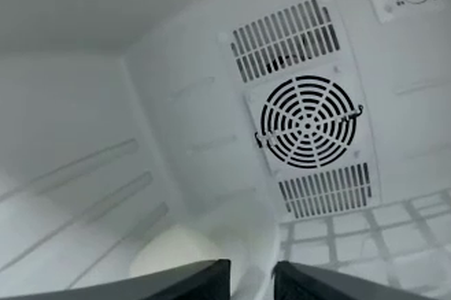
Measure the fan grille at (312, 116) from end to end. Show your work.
Physical span ≈ 8.4 cm
Opposite edges: (279, 159), (338, 85)
Span in the image = √((338 − 279)² + (159 − 85)²) = 95 px
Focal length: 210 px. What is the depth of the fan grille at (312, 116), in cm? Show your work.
Depth = focal length × physical span / span in the image = 210 × 8.4 / 95 = 18.6 cm
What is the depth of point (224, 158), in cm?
21.3
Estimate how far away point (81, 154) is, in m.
0.150
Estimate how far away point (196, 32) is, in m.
0.172
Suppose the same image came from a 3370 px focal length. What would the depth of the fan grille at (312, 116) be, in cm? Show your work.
Depth = focal length × physical span / span in the image = 3370 × 8.4 / 95 = 298.0 cm
